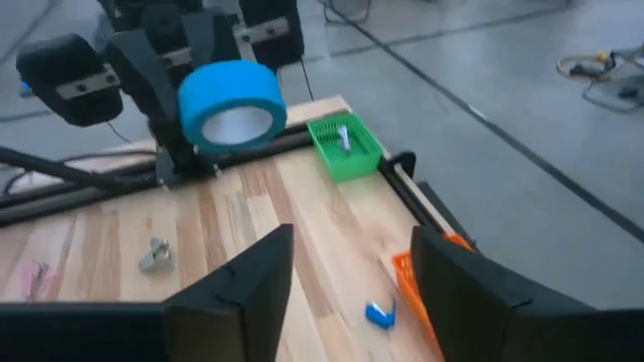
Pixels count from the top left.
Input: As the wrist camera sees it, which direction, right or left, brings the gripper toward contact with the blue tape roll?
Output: Left
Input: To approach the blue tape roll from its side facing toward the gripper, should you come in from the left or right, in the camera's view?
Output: Right
